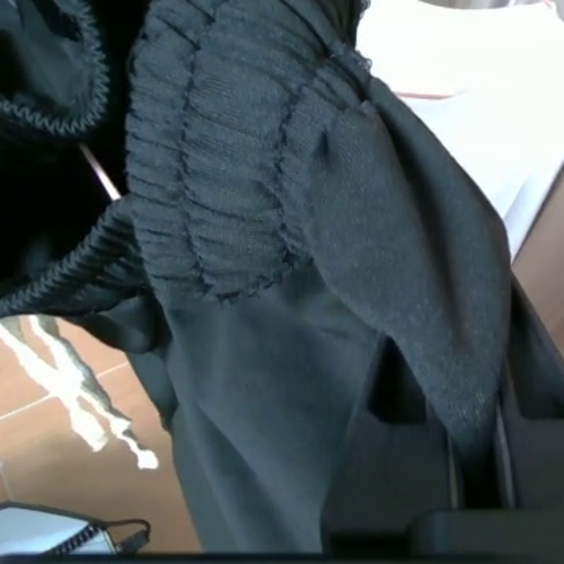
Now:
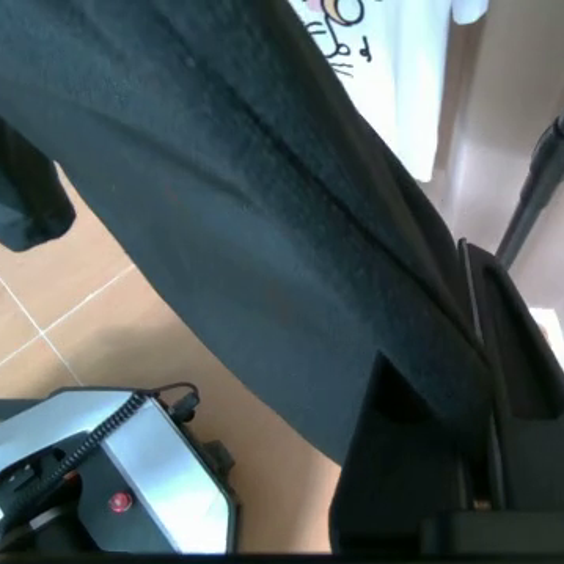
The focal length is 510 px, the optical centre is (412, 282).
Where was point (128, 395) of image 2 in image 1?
[81, 524]
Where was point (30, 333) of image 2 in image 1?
out of view
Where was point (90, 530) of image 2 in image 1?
out of view
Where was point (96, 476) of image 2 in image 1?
out of view
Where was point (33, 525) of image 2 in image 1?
out of view
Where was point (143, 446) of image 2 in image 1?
out of view
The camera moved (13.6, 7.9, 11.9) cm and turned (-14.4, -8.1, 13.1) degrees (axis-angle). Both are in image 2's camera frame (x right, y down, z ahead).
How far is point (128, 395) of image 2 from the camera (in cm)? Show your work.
Same point in image 1: (81, 524)
Lens distortion: small
With the camera's turn undone = (81, 524) rotated by (14.4, 8.1, -13.1) degrees = (238, 421)
Shift in x = 238 - 128 = 110 px
Pixels from centre = 238 - 412 = -174 px
Depth = (focal length * move right - pixels from centre * move ahead) / shift = (510 * 13.6 - (-174) * 11.9) / 110 = (6936 - (-2070.6)) / 110 = 9006.6 / 110 = 81.9 cm
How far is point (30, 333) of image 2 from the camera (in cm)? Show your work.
Same point in image 1: out of view, so can't triangulate
Depth by eye ≈ 108.0 cm
